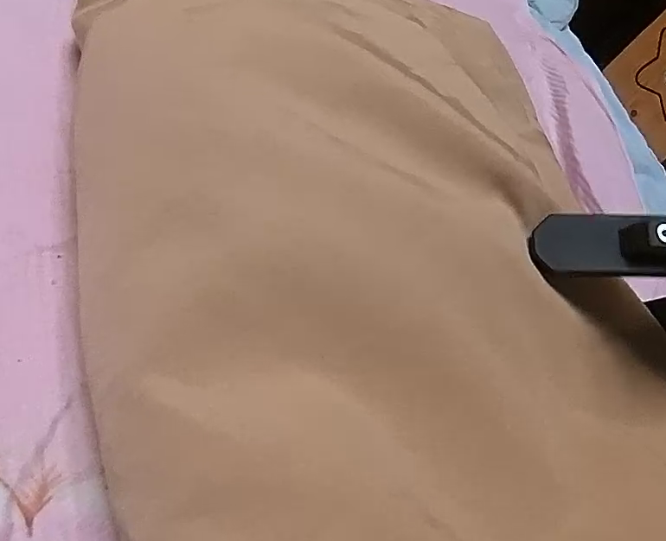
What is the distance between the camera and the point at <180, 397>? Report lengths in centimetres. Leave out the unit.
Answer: 12.6
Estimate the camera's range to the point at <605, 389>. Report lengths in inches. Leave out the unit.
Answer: 7.2
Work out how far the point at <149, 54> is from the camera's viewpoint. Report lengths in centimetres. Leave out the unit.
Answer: 18.4
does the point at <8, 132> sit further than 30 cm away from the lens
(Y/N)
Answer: N
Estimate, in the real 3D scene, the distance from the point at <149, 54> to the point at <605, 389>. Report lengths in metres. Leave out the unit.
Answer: 0.172
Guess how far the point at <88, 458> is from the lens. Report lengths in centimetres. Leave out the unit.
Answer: 14.3
